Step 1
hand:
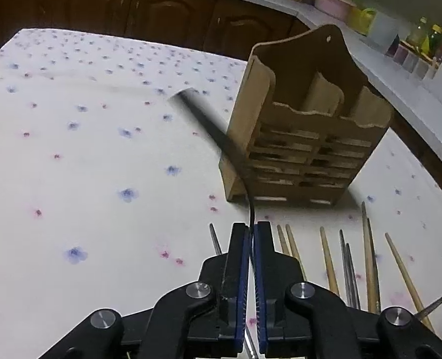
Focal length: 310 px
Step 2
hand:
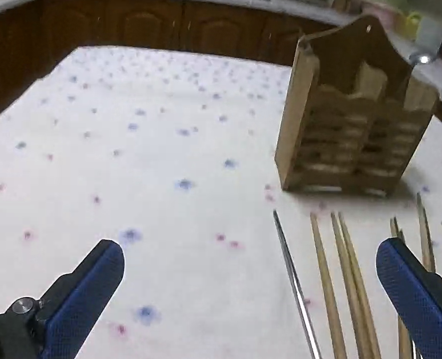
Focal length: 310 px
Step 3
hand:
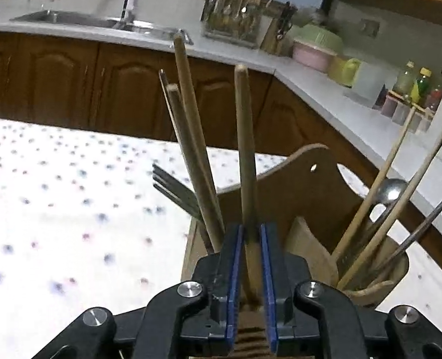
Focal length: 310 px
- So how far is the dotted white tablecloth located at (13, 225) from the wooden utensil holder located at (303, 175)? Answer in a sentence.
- They're about 302 millimeters apart.
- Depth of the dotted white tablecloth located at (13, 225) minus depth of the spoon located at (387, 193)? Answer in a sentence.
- The gap is 64 millimeters.
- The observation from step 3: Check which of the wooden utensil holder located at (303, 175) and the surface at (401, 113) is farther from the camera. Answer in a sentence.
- The surface at (401, 113) is further.
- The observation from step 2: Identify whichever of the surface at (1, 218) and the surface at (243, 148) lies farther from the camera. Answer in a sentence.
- That would be the surface at (243, 148).
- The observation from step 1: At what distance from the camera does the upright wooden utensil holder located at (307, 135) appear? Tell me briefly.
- 272 millimeters from the camera.
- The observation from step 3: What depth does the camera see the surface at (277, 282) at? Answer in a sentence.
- It's about 84 millimeters away.
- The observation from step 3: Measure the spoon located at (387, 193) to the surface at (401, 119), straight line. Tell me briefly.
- About 912 millimeters apart.
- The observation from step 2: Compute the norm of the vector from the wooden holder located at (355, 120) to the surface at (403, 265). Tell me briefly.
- Best guess: 206 millimeters.
